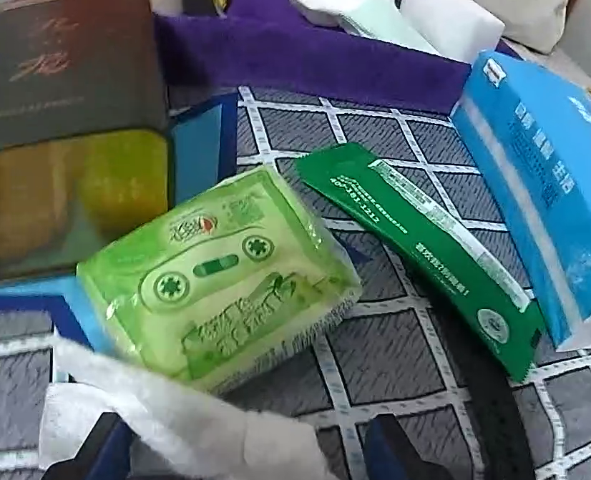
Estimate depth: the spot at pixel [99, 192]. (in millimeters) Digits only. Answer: 118
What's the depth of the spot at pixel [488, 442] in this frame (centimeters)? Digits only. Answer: 12.8
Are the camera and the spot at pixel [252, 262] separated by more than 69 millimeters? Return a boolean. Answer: true
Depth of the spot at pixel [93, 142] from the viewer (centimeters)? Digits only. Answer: 10.4
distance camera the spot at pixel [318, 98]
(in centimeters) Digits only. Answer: 23.5
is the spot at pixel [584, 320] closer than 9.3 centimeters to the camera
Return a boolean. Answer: false
